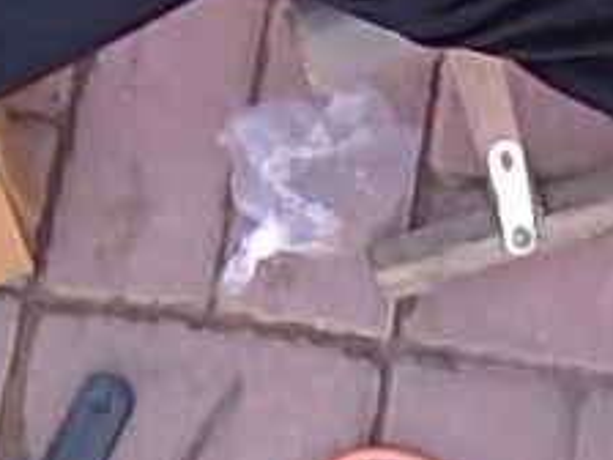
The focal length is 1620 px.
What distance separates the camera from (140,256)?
884 millimetres

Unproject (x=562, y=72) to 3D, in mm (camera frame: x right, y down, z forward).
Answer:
(83, -51, 530)

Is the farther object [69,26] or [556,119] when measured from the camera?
[556,119]

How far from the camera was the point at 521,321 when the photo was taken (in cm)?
84.5

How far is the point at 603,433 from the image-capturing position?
830 millimetres

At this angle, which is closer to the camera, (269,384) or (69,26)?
(69,26)

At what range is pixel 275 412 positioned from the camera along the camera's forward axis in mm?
850

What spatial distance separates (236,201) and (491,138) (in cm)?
13.9

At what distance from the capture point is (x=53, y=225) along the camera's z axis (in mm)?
893

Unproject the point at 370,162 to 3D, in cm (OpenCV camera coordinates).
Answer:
(3.3, -3.4, 82.5)

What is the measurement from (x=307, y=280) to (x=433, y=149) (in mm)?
102

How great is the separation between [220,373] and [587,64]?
0.388 m

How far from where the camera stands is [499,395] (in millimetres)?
845

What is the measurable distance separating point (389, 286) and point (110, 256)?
0.156 m

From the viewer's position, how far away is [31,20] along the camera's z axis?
1.694ft

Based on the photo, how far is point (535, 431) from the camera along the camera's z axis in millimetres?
835

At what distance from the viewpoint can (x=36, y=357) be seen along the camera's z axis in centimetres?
87.6

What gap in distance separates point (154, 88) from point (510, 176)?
213 millimetres

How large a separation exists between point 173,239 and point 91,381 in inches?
3.53

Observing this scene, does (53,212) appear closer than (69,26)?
No

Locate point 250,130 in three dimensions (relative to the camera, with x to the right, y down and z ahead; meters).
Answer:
(-0.028, -0.050, 0.817)
